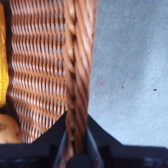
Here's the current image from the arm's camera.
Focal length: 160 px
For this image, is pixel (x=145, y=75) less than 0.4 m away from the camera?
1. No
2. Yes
2.
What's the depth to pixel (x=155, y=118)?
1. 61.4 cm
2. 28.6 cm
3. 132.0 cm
2.
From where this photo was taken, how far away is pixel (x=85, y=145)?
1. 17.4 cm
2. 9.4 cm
2.
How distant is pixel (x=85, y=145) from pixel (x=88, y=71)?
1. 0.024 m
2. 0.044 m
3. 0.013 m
2.
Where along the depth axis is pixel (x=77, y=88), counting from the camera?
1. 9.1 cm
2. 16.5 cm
1.
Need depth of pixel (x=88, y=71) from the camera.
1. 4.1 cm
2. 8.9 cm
2.
